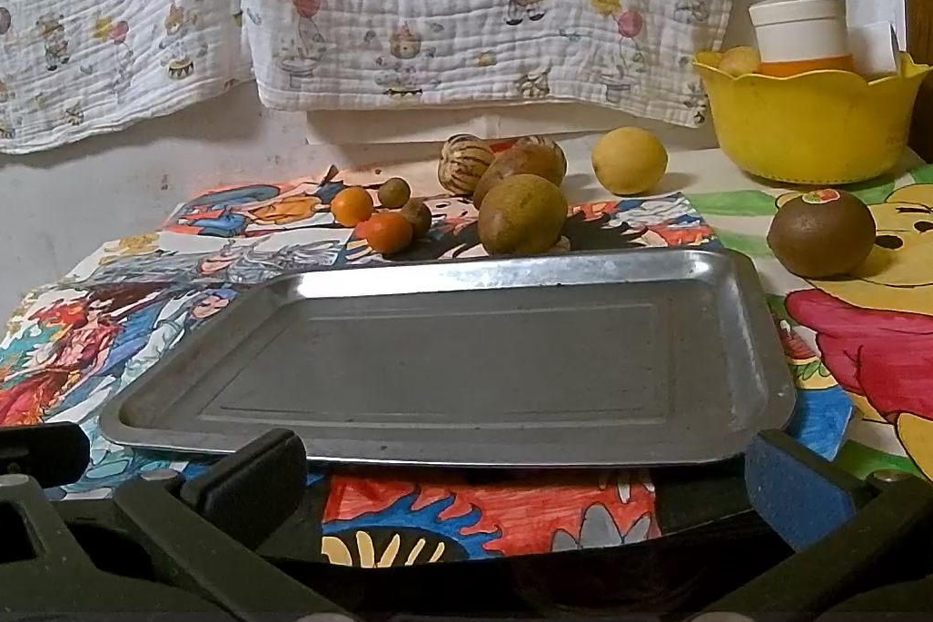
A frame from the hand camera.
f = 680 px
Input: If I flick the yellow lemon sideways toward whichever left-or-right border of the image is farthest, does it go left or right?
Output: Left
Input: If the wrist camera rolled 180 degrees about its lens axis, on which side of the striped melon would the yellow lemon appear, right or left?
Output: Left
